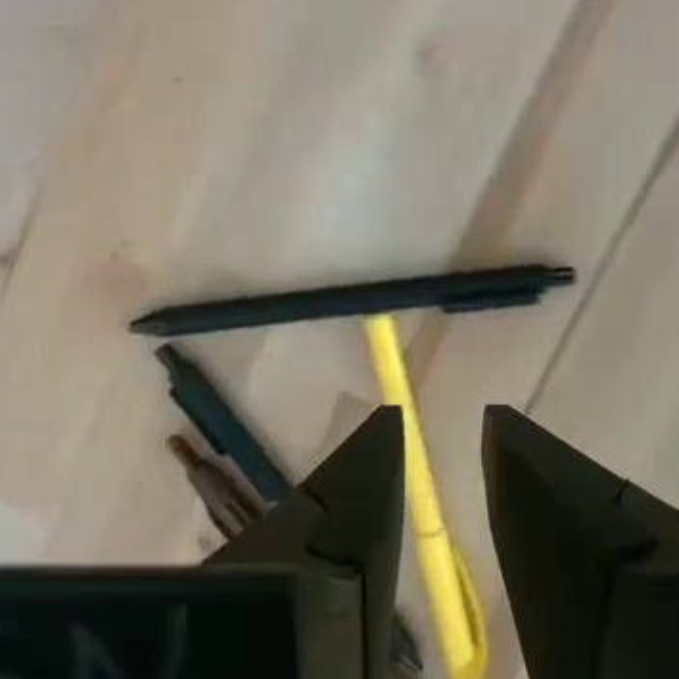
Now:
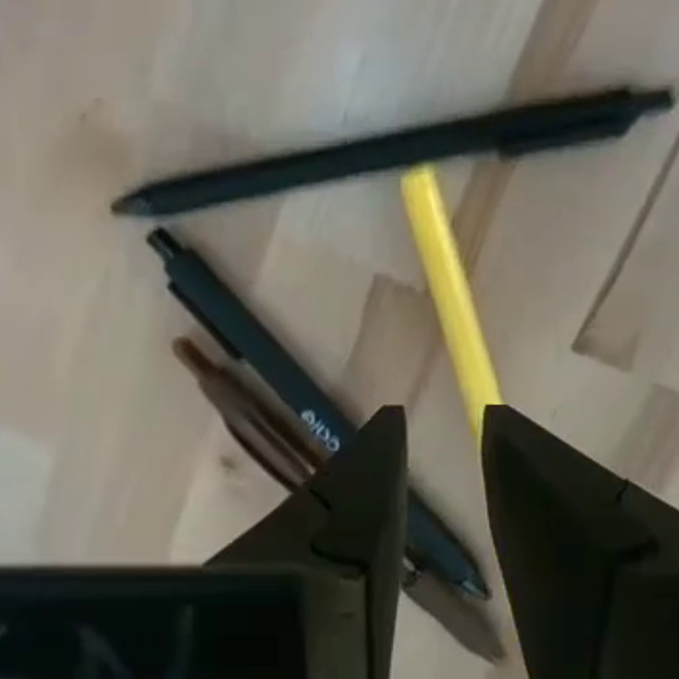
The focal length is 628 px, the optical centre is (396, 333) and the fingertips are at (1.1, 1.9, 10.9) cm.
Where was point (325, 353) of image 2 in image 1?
[295, 454]
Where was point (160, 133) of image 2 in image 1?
[176, 269]
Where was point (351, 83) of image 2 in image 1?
[333, 240]
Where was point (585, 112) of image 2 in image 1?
[510, 280]
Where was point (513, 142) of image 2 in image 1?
[452, 303]
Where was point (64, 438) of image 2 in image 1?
[59, 513]
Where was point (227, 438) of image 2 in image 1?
[205, 518]
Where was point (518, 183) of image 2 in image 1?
[454, 335]
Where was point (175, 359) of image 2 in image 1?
[168, 452]
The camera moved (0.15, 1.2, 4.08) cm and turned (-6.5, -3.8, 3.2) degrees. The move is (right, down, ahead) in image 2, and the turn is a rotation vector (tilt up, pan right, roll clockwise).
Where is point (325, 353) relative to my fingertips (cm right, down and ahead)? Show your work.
Match in image 1: (295, 454)
Lens distortion: small
Corrected for the turn = (295, 454) rotated by (6.5, 3.8, -3.2) degrees = (343, 385)
Shift in y = 385 - 353 = 32 px
Pixels from centre = 385 - 333 = 52 px
Depth = (focal length × move down - pixels from centre × move ahead) / shift = (628 × 1.2 - 52 × 4.08) / 32 = (753.6 - 212.16) / 32 = 541.44 / 32 = 16.9 cm
Right of the camera = (x - centre x) × depth / focal length = (325 - 396) × 16.9 / 628 = -1.9 cm
Down from the camera = (y - centre y) × depth / focal length = (353 - 333) × 16.9 / 628 = 0.5 cm
From the fingertips = (right, down, depth) - fingertips = (-1.9, 0.5, 16.9) - (1.1, 1.9, 10.9) = (-3.0, -1.4, 6.0) cm
Between the fingers? no
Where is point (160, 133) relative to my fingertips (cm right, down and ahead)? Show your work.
Match in image 1: (176, 269)
Lens distortion: small
Corrected for the turn = (176, 269) rotated by (6.5, 3.8, -3.2) degrees = (213, 209)
Shift in y = 209 - 133 = 76 px
Pixels from centre = 209 - 333 = -124 px
Depth = (focal length × move down - pixels from centre × move ahead) / shift = (628 × 1.2 - (-124) × 4.08) / 76 = (753.6 - (-505.92)) / 76 = 1259.52 / 76 = 16.6 cm
Right of the camera = (x - centre x) × depth / focal length = (160 - 396) × 16.6 / 628 = -6.2 cm
Down from the camera = (y - centre y) × depth / focal length = (133 - 333) × 16.6 / 628 = -5.3 cm
From the fingertips = (right, down, depth) - fingertips = (-6.2, -5.3, 16.6) - (1.1, 1.9, 10.9) = (-7.3, -7.2, 5.7) cm
Between the fingers? no
